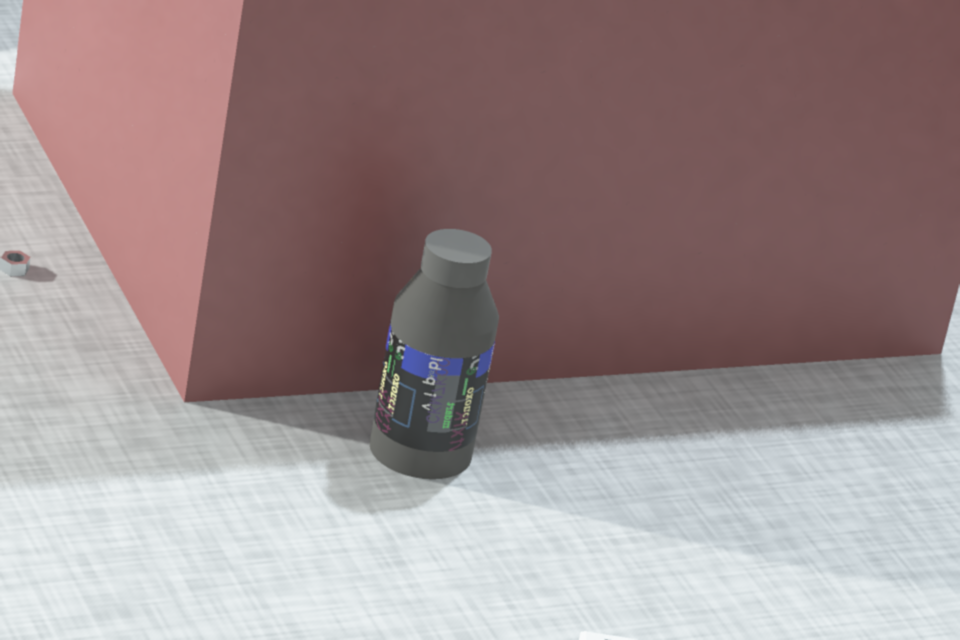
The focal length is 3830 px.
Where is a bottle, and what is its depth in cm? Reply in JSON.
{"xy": [437, 360], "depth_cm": 170.8}
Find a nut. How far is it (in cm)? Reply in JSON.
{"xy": [15, 263], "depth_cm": 183.2}
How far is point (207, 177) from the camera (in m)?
1.716
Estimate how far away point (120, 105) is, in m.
1.827
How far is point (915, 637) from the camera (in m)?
1.694
